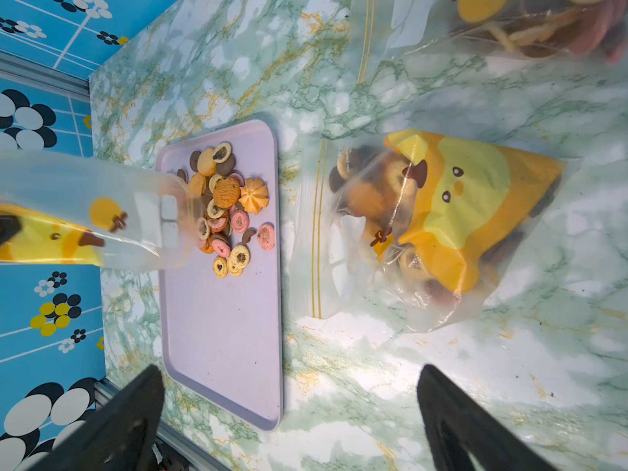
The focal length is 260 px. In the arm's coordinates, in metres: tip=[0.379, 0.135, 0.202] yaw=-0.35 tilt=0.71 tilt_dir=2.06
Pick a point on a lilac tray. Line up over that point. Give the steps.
Lilac tray: pixel (219, 314)
Spot straight below the gripper: (388, 288)
Error right in the image ≈ -0.242 m
Error up in the image ≈ -0.070 m
Image right, in the arm's axes = (cos(yaw), sin(yaw)) = (cos(-0.35), sin(-0.35)) = (0.939, -0.343)
Image up, in the arm's axes = (-sin(yaw), cos(yaw)) = (0.343, 0.939)
Move = error right × image right + error up × image up = -0.242 × (0.939, -0.343) + (-0.070) × (0.343, 0.939) = (-0.251, 0.017) m
New position = tip + move = (0.379, 0.135) + (-0.251, 0.017) = (0.128, 0.152) m
Length of the move = √((-0.251)² + 0.017²) = 0.252 m
Already lined up (within 0.02 m)? 0.252 ≥ 0.02, so no
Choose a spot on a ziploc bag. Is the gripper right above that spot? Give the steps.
Ziploc bag: pixel (99, 213)
Spot straight below the gripper: (388, 288)
Error right in the image ≈ -0.239 m
Error up in the image ≈ 0.064 m
Image right, in the arm's axes = (cos(yaw), sin(yaw)) = (cos(-0.35), sin(-0.35)) = (0.939, -0.343)
Image up, in the arm's axes = (-sin(yaw), cos(yaw)) = (0.343, 0.939)
Move = error right × image right + error up × image up = -0.239 × (0.939, -0.343) + 0.064 × (0.343, 0.939) = (-0.202, 0.142) m
New position = tip + move = (0.379, 0.135) + (-0.202, 0.142) = (0.177, 0.277) m
Length of the move = √((-0.202)² + 0.142²) = 0.247 m
Lined up (within 0.02 m)? 0.247 ≥ 0.02, so no
